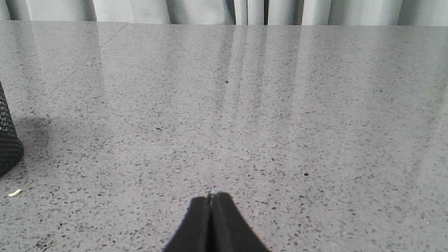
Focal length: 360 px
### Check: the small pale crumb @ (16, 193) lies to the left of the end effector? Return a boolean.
True

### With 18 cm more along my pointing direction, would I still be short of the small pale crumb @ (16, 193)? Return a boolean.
False

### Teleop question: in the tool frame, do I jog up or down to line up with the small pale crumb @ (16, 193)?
Down

